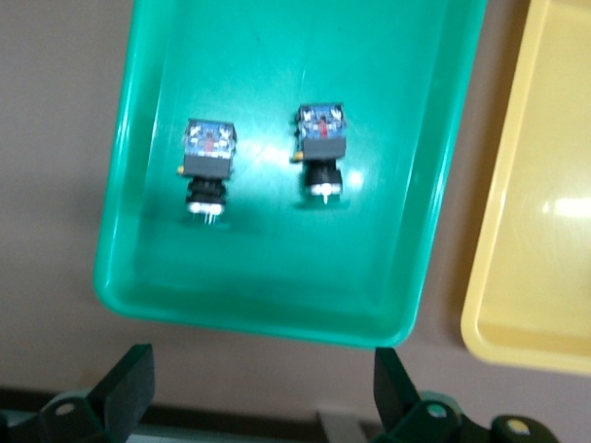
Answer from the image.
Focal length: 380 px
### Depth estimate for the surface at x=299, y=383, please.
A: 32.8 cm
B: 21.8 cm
A

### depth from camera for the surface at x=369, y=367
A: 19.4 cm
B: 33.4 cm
B

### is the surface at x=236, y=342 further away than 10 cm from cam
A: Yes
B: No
A

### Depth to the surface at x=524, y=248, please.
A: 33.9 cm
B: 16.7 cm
A

